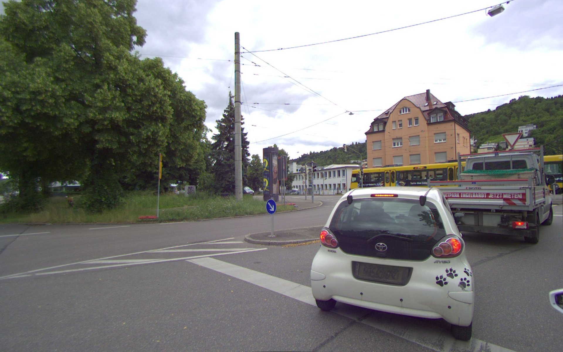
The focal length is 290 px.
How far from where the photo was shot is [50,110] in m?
13.2

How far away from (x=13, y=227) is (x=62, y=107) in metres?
5.52

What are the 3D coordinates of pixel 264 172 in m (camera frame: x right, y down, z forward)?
(-1.76, -0.45, 26.68)

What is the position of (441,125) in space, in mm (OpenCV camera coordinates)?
(26625, -8538, 48706)

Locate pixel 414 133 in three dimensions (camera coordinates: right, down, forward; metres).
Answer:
(23.36, -7.63, 51.50)

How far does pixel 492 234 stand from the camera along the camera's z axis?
788 centimetres

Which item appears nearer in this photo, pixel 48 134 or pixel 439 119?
pixel 48 134

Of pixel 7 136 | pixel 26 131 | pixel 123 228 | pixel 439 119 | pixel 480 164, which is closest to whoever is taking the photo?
pixel 480 164

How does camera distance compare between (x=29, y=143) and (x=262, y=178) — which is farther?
(x=262, y=178)

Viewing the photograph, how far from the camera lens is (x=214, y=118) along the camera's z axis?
106ft

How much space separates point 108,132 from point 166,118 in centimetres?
286

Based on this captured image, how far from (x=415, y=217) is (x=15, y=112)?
54.6 ft

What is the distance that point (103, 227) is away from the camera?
11370mm

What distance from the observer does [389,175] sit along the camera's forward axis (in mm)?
36182

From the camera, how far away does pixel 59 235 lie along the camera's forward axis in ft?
30.6

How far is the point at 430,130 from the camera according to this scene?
4987 centimetres

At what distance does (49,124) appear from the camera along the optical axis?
1368 cm

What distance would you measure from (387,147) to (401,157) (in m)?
3.14

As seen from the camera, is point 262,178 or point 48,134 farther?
point 262,178

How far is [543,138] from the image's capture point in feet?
89.8

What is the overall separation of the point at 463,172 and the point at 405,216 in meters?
6.97

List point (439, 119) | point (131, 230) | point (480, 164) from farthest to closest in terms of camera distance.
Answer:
1. point (439, 119)
2. point (131, 230)
3. point (480, 164)

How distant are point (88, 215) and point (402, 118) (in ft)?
167
